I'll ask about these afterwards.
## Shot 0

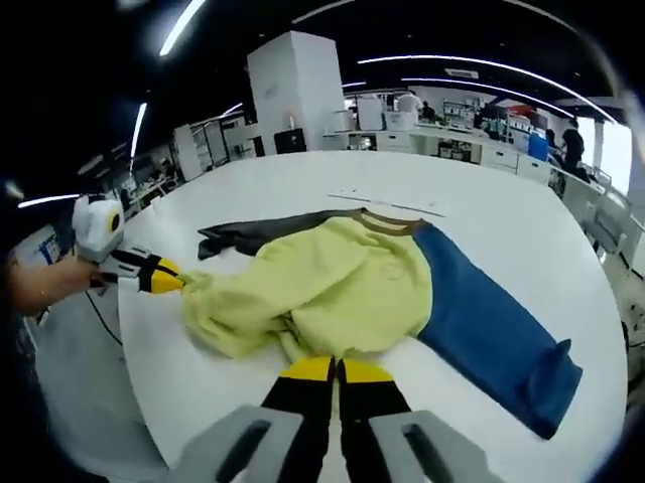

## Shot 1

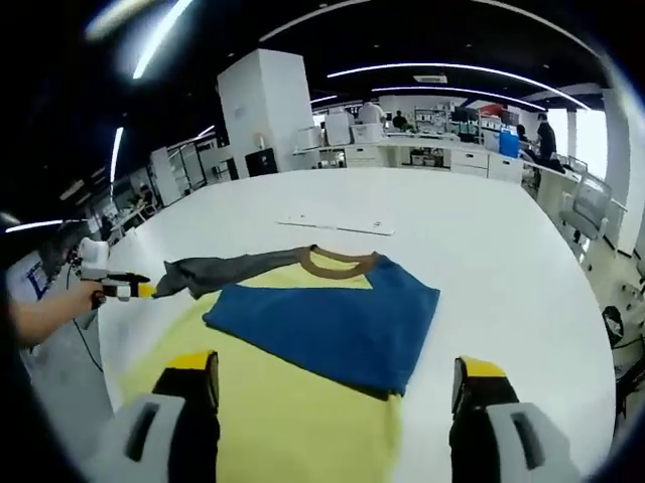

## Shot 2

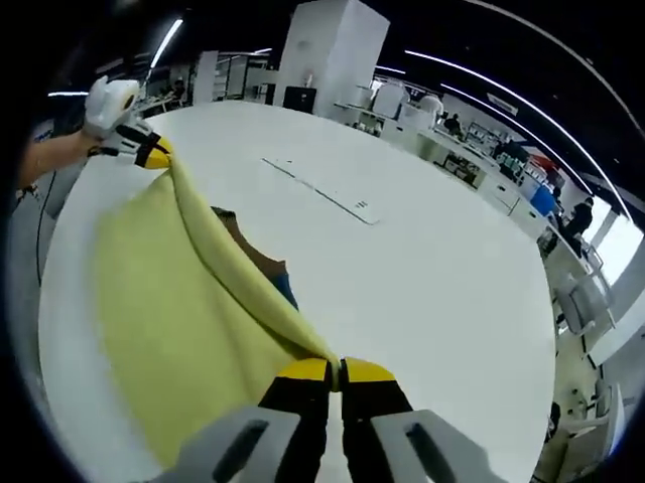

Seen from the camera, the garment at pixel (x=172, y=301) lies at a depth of 0.14 m.
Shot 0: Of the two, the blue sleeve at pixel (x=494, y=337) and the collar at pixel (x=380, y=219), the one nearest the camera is the blue sleeve.
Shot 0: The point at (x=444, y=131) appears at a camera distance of 2.16 m.
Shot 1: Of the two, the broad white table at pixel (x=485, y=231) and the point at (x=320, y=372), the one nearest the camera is the point at (x=320, y=372).
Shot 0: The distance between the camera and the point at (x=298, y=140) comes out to 2.34 m.
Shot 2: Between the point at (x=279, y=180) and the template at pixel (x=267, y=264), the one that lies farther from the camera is the point at (x=279, y=180).
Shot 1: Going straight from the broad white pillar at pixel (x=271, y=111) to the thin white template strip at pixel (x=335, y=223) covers 2.63 m.
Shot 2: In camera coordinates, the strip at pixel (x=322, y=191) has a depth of 0.36 m.
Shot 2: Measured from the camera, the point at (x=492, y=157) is 3.97 m away.
